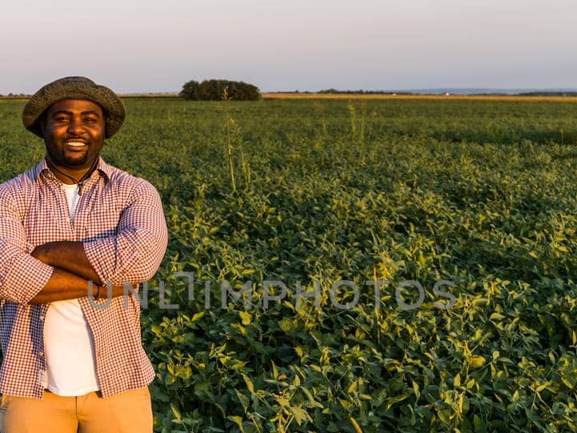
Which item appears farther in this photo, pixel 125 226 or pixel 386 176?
pixel 386 176

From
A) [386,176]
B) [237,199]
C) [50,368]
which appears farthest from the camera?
[386,176]

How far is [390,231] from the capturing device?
9.48m

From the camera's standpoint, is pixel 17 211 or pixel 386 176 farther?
pixel 386 176

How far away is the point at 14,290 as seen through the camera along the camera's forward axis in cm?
286

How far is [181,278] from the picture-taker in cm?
701

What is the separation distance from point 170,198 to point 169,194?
0.68 metres

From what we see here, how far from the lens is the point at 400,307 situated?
6.15 m

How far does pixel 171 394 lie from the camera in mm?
4846

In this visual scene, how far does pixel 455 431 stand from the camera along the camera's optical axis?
11.4ft

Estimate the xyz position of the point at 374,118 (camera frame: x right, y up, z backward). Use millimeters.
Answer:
(3652, 4127, -35381)

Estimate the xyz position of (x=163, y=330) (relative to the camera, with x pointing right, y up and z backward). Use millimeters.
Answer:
(-888, -809, -5695)

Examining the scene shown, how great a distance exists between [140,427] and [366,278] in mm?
4215

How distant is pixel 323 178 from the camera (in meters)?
14.4

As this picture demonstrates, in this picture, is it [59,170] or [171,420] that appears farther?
[171,420]

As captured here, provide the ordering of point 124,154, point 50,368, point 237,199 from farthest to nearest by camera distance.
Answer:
point 124,154, point 237,199, point 50,368

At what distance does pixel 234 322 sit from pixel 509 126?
25338 mm

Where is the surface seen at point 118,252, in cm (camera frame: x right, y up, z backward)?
(-63, -13, -299)

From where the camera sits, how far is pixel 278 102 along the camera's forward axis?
63348 millimetres

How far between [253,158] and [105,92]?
48.7 feet

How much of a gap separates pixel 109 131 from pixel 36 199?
420mm

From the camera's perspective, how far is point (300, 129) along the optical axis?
1125 inches

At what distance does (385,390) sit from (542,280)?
10.6ft
